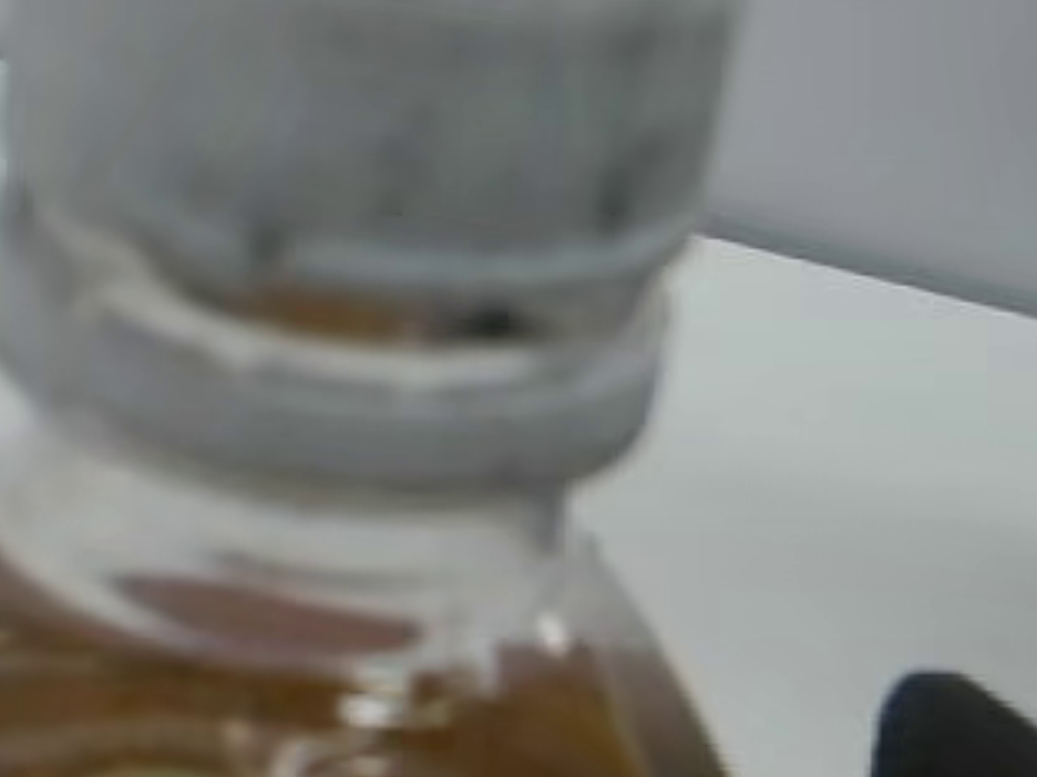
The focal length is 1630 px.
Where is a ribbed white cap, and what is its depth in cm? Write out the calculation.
Location: (433, 87)
Endpoints: (12, 20), (715, 102)
Apparent span = √((715 − 12)² + (102 − 20)²) = 708 px
Actual span ≈ 28.8 cm
Distance = focal length × actual span ÷ apparent span = 1630 × 28.8 ÷ 708 = 66.3 cm
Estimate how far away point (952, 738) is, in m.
0.105
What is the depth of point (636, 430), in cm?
47.3
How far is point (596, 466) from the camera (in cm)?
44.9
